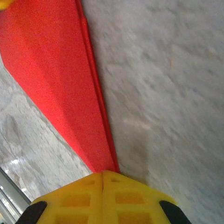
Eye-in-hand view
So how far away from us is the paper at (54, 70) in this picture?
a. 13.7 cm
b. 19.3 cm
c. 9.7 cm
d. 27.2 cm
c
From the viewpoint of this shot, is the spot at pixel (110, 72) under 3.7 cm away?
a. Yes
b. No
b
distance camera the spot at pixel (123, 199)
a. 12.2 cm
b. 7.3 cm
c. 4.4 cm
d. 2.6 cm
b
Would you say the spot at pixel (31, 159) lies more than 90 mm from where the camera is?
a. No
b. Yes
b
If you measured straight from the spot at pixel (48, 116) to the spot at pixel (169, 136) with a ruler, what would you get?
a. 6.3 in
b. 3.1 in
b
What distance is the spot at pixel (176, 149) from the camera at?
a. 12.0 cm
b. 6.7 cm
b
